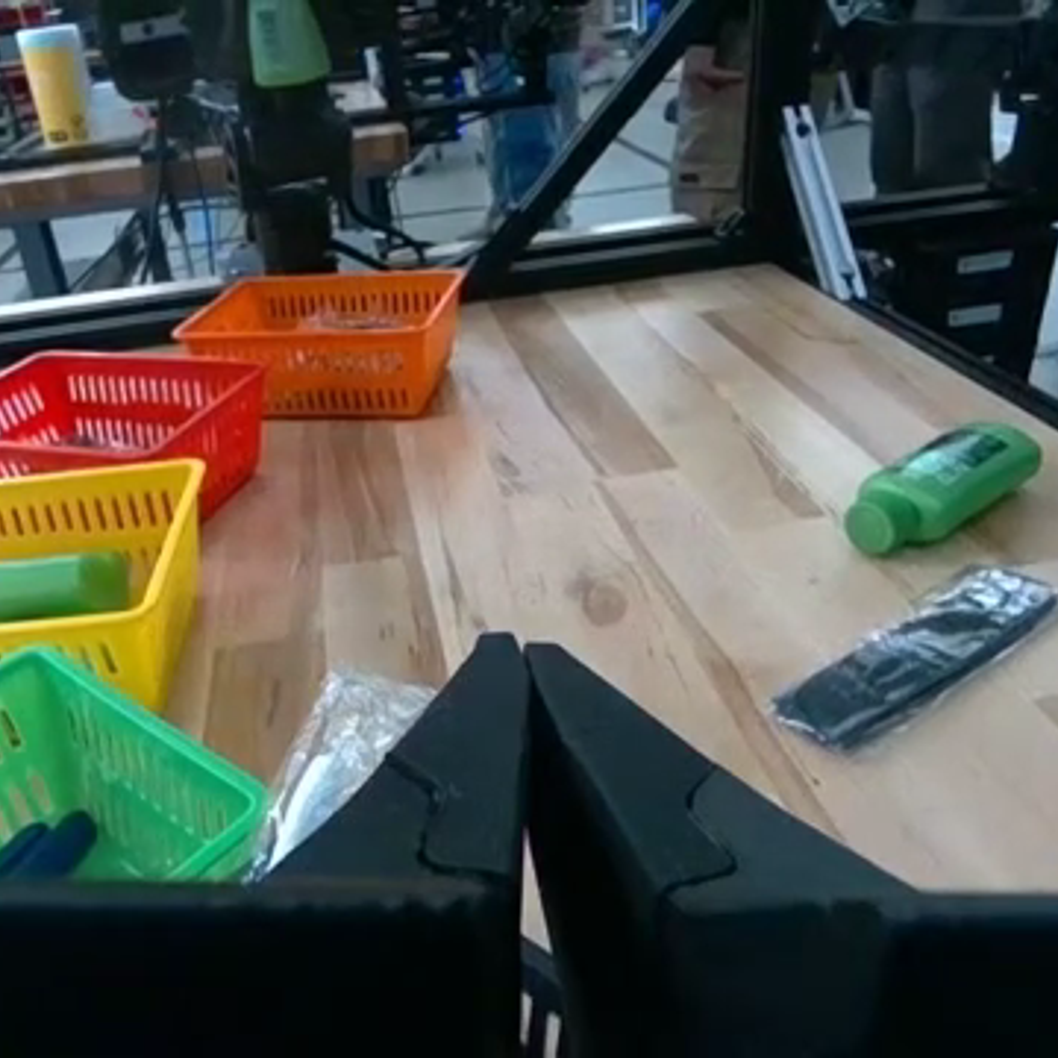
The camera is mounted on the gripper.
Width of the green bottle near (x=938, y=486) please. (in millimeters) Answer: 40 millimeters, roughly.
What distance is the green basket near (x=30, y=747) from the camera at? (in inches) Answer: Looks like 12.9 inches.
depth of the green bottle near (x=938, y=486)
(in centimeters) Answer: Around 43.4 centimeters.
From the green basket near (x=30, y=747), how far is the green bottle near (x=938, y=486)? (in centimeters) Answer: It comes to 39.7 centimeters.
